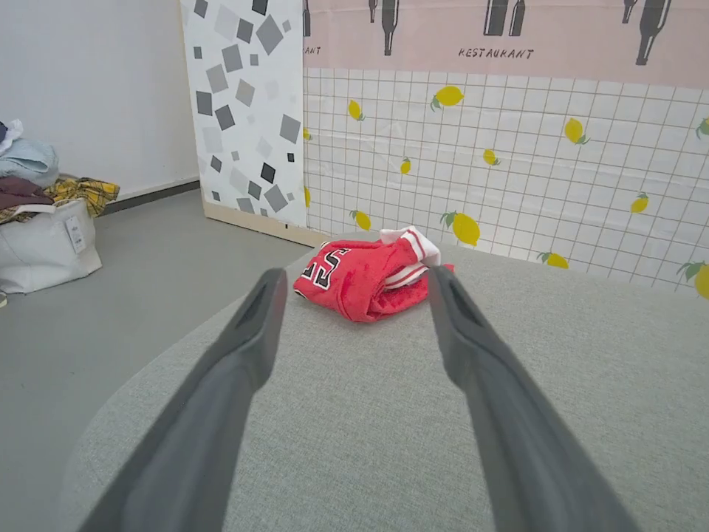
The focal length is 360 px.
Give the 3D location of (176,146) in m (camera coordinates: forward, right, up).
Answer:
(1.837, -0.939, 0.630)

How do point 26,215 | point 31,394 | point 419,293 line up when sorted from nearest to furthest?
point 419,293
point 31,394
point 26,215

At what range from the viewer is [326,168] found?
122.5cm

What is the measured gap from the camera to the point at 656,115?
0.78 metres

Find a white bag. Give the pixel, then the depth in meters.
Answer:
[32,252], 1.038 meters

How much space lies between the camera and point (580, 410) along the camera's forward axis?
29.0 cm

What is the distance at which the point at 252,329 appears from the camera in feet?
0.27

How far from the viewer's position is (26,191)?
3.162 feet

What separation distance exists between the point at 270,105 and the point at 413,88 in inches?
20.14

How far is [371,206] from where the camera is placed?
3.965ft

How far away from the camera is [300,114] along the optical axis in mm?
1185

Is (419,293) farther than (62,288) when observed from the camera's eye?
No

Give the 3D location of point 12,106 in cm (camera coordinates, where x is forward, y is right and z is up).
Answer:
(122.3, -126.7, 58.9)

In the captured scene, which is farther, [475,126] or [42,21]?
[42,21]

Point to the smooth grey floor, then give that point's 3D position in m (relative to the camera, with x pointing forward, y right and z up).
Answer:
(117, 295), at (1.103, -0.747, -0.094)

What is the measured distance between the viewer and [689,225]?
0.84 meters

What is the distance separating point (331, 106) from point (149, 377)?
1.00 m

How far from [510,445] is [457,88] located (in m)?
1.04

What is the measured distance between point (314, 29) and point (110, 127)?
3.592ft
